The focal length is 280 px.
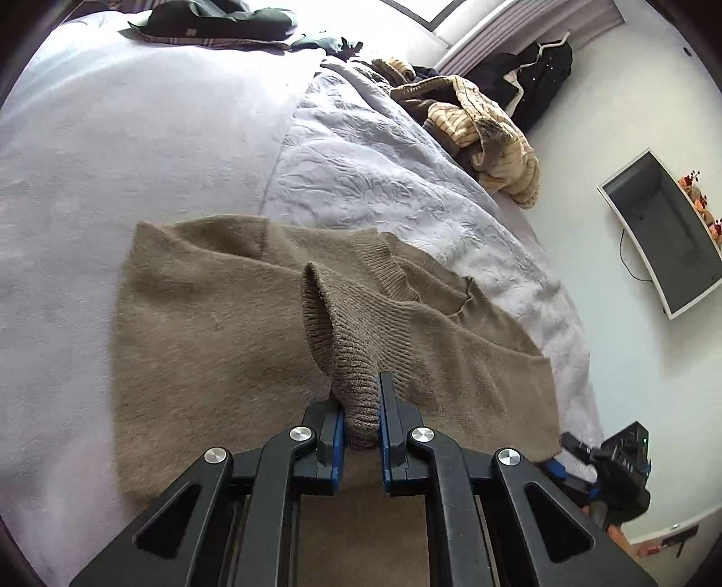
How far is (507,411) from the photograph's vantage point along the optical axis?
233 millimetres

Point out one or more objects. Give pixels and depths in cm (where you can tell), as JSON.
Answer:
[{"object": "screen", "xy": [664, 235]}, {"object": "taupe knit sweater", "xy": [211, 316], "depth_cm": 13.9}, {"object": "lilac bed cover", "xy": [113, 149]}]

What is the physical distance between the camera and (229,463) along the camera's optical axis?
62mm

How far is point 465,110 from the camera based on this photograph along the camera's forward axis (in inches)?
19.81

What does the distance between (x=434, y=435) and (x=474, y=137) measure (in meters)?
0.640

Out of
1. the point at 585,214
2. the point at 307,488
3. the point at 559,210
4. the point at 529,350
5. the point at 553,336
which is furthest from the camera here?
the point at 559,210

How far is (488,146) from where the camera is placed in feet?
1.532

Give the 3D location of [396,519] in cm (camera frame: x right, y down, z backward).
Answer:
(2.2, 14.0, -14.4)

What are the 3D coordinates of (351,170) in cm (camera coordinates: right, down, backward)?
(-1.3, -15.0, -27.7)

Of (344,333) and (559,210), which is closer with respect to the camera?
(344,333)

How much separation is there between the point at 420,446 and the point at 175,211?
0.674 feet

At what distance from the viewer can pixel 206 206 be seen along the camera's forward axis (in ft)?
0.577

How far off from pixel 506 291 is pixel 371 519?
34.9 cm

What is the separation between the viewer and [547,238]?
1250mm

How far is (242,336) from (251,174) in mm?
154

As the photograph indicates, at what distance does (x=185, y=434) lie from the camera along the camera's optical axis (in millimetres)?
100

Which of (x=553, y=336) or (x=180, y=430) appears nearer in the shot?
(x=180, y=430)

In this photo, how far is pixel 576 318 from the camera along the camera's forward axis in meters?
0.501
